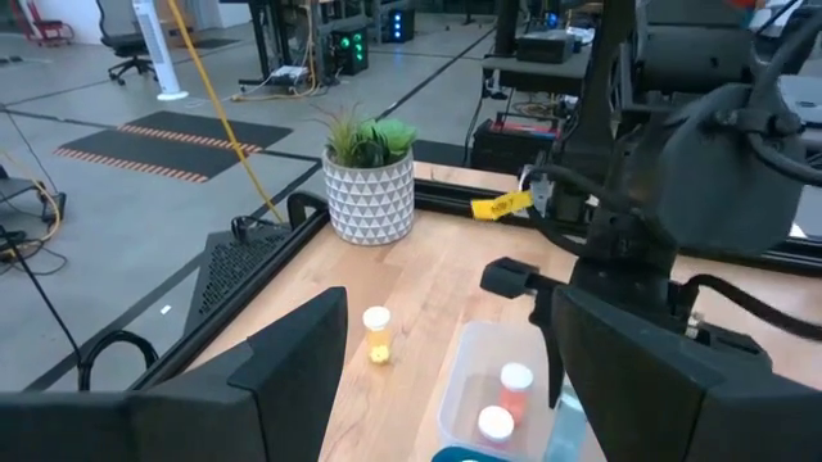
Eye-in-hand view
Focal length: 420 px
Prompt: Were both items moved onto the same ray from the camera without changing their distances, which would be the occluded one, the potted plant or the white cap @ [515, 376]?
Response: The potted plant

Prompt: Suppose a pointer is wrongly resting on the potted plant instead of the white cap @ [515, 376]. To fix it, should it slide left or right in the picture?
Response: Right

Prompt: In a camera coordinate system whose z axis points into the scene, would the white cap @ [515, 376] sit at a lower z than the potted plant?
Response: Yes

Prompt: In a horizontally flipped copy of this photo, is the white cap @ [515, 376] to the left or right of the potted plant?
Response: Left

